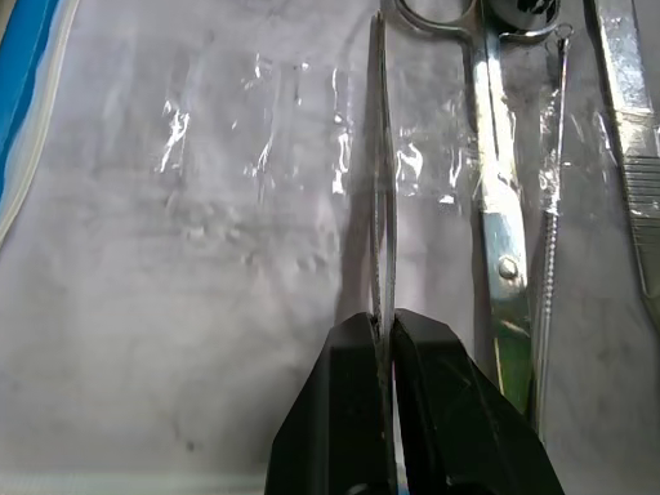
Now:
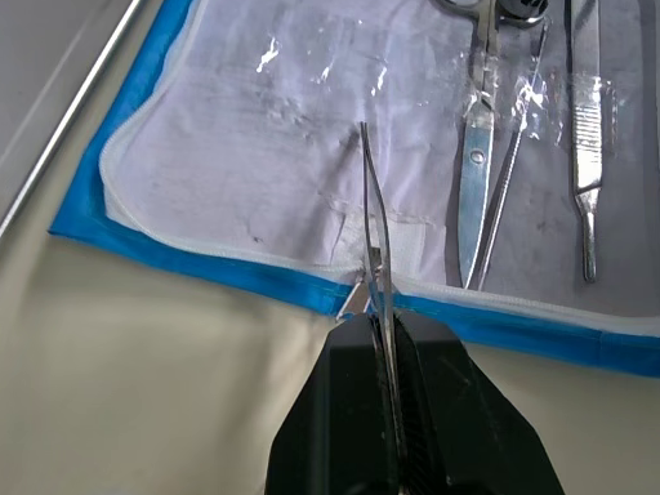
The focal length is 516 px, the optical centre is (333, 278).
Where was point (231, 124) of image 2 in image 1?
[129, 257]
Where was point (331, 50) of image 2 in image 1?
[268, 117]
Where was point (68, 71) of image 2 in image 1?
out of view
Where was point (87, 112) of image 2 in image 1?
out of view
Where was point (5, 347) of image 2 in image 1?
out of view
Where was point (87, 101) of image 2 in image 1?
out of view
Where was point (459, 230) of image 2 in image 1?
hidden
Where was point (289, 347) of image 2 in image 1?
out of view
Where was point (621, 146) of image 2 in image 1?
out of view
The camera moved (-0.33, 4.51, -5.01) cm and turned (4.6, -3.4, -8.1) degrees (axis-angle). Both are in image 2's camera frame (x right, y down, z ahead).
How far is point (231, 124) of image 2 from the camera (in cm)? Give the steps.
Match in image 1: (129, 257)
Lens distortion: small
Corrected for the turn = (129, 257) rotated by (-4.6, 3.4, 8.1) degrees = (166, 273)
Shift in y = 273 − 124 = 149 px
Pixels from centre = 273 − 278 = -5 px
Depth = (focal length × move down − pixels from centre × move ahead) ÷ shift = (516 × 4.51 − (-5) × (-5.01)) ÷ 149 = (2327.16 − 25.05) ÷ 149 = 2302.11 ÷ 149 = 15.5 cm
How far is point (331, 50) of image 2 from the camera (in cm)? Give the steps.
Match in image 1: (268, 117)
Lens distortion: small
Corrected for the turn = (268, 117) rotated by (-4.6, 3.4, 8.1) degrees = (320, 157)
Shift in y = 157 − 50 = 107 px
Pixels from centre = 157 − 278 = -121 px
Depth = (focal length × move down − pixels from centre × move ahead) ÷ shift = (516 × 4.51 − (-121) × (-5.01)) ÷ 107 = (2327.16 − 606.21) ÷ 107 = 1720.95 ÷ 107 = 16.1 cm
